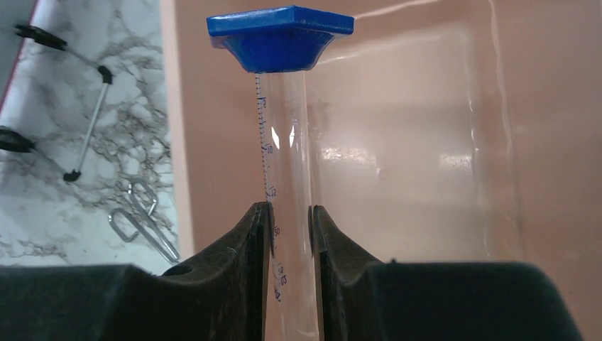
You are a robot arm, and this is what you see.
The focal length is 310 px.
> distance from camera to the spot at pixel (426, 39)? Use a full sentence.
In camera coordinates, the spot at pixel (426, 39) has a depth of 26.2 centimeters.
> What's the depth of the spot at pixel (234, 202) in this frame? Use a full sentence.
The range from the camera to the spot at pixel (234, 202) is 21.2 centimeters.
> Give me the depth of the spot at pixel (440, 145). Use a full sentence.
In camera coordinates, the spot at pixel (440, 145) has a depth of 26.1 centimeters.
> How far away does the spot at pixel (179, 177) sit from the point where this was shot? Use a full sentence.
The spot at pixel (179, 177) is at a depth of 17.7 centimeters.
> Which of the spot at pixel (301, 34) and the spot at pixel (463, 125) is at the greater distance from the camera? Use a full sentence.
Between the spot at pixel (463, 125) and the spot at pixel (301, 34), the one that lies farther from the camera is the spot at pixel (463, 125).
> Taking depth into account, what's the distance between the spot at pixel (495, 108) and the spot at pixel (234, 202)? Use a full sentence.
Going straight from the spot at pixel (495, 108) to the spot at pixel (234, 202) covers 20.6 centimeters.
